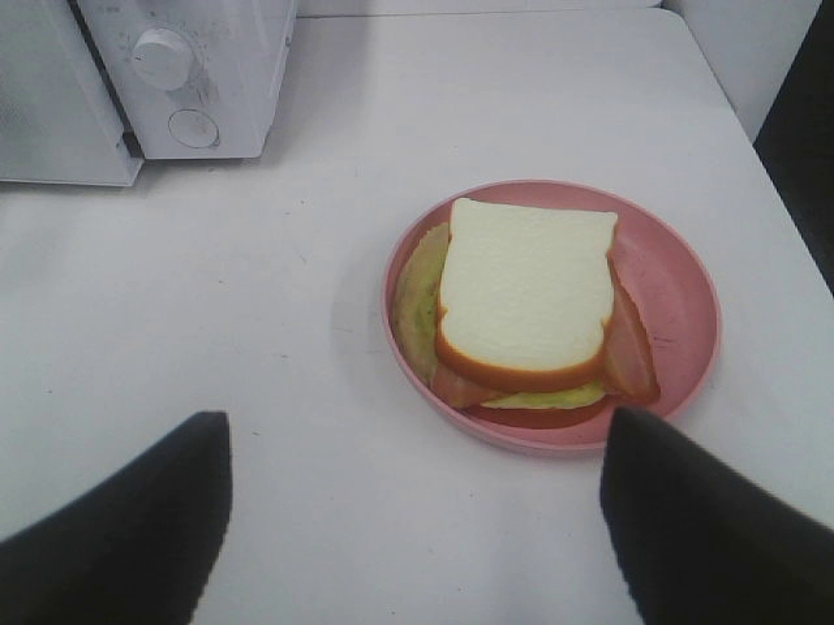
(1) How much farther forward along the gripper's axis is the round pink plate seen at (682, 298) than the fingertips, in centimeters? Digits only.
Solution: 29.0
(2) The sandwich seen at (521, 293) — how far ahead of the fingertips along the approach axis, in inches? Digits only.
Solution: 9.9
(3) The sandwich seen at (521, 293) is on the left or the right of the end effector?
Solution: right
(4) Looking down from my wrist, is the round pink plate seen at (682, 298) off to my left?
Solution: no
